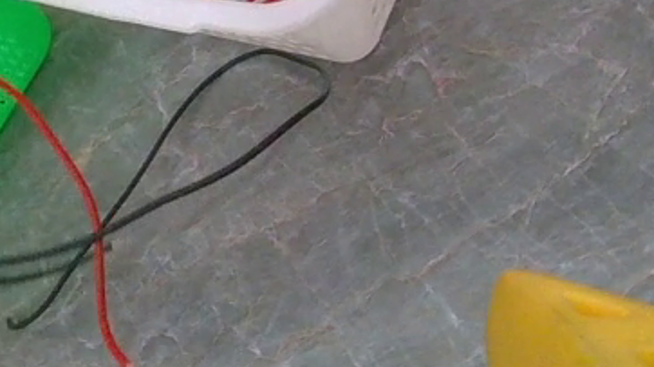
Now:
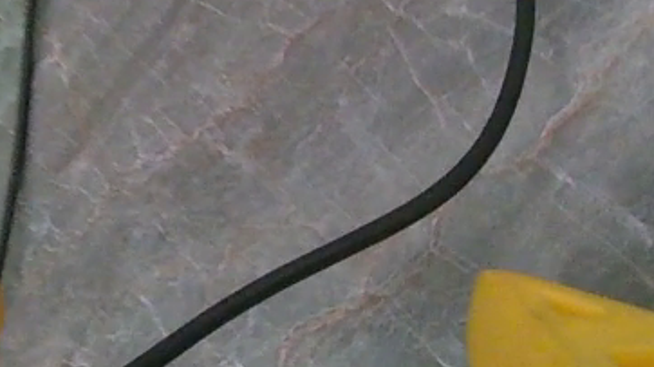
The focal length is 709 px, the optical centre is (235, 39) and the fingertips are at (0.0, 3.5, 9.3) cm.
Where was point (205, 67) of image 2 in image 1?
[275, 195]
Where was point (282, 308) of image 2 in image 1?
[286, 325]
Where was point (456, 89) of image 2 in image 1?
[393, 237]
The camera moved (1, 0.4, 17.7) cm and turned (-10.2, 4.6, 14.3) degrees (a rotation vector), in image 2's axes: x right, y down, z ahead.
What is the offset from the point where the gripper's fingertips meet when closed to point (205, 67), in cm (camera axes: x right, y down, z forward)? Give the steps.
In image 1: (275, 195)
Lens distortion: small
Corrected for the turn = (275, 195) rotated by (10.2, -4.6, -14.3) degrees = (239, 60)
Disparity in x = 239 - 205 = 34 px
Pixels from centre = 239 - 235 = 4 px
Depth = (focal length * move right - pixels from centre * move ahead) / disparity = (709 * 1 - 4 * 17.7) / 34 = (709 - 70.8) / 34 = 638.2 / 34 = 18.8 cm
Right of the camera = (x - centre x) * depth / focal length = (205 - 235) * 18.8 / 709 = -0.8 cm
Down from the camera = (y - centre y) * depth / focal length = (67 - 39) * 18.8 / 709 = 0.7 cm
Offset = (right, down, depth) - fingertips = (-0.8, 0.7, 18.8) - (0.0, 3.5, 9.3) = (-0.8, -2.8, 9.5) cm
Between the fingers? no
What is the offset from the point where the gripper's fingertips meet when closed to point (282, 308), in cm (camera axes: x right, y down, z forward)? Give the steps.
In image 1: (286, 325)
Lens distortion: small
Corrected for the turn = (286, 325) rotated by (10.2, -4.6, -14.3) degrees = (278, 174)
Disparity in y = 174 - 308 = -134 px
Pixels from centre = 174 - 39 = 135 px
Depth = (focal length * move down - pixels from centre * move ahead) / disparity = (709 * 0.4 - 135 * 17.7) / (-134) = (283.6 - 2389.5) / (-134) = -2105.9 / (-134) = 15.7 cm
Right of the camera = (x - centre x) * depth / focal length = (282 - 235) * 15.7 / 709 = 1.0 cm
Down from the camera = (y - centre y) * depth / focal length = (308 - 39) * 15.7 / 709 = 6.0 cm
Offset = (right, down, depth) - fingertips = (1.0, 6.0, 15.7) - (0.0, 3.5, 9.3) = (1.0, 2.5, 6.4) cm
Between the fingers? no
